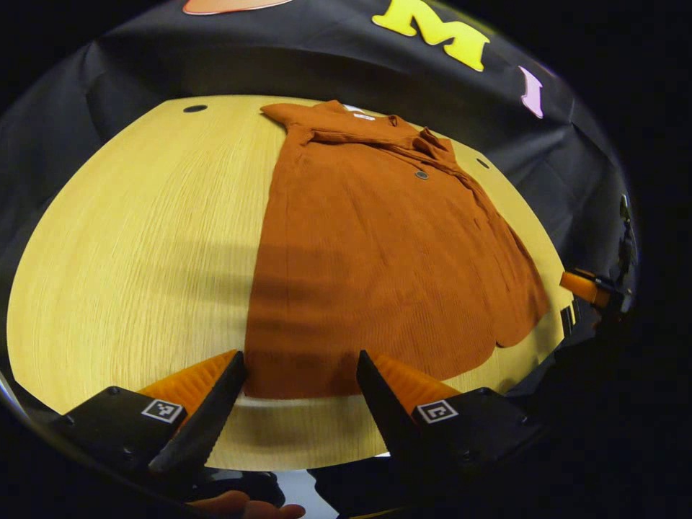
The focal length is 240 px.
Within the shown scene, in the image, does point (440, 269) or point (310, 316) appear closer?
point (310, 316)

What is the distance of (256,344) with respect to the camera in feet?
0.428

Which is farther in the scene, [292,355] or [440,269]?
[440,269]

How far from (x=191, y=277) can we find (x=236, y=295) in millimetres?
40

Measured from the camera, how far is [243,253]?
16.6cm

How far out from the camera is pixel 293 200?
208mm

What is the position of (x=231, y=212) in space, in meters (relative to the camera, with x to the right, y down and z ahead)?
(-0.102, -0.049, 0.184)

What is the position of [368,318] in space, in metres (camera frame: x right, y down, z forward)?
(0.018, 0.049, 0.164)

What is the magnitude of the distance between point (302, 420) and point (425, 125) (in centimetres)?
78.0

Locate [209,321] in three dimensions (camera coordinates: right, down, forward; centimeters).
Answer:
(-9.0, 4.8, 12.9)

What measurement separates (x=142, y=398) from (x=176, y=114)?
524mm

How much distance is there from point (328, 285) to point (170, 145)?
0.313 metres

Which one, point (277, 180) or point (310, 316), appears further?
point (277, 180)

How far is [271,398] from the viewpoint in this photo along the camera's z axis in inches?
4.50

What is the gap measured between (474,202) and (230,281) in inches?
14.57

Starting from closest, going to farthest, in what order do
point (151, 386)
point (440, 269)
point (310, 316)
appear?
point (151, 386) → point (310, 316) → point (440, 269)

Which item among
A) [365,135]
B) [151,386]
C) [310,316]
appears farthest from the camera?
[365,135]

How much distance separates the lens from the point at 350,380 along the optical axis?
0.136m

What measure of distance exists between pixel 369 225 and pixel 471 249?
139mm

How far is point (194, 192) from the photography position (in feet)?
0.600

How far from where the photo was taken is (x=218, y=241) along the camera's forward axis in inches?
6.49

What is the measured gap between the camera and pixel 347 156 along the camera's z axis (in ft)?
0.931

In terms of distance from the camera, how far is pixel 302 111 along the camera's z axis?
0.319 metres
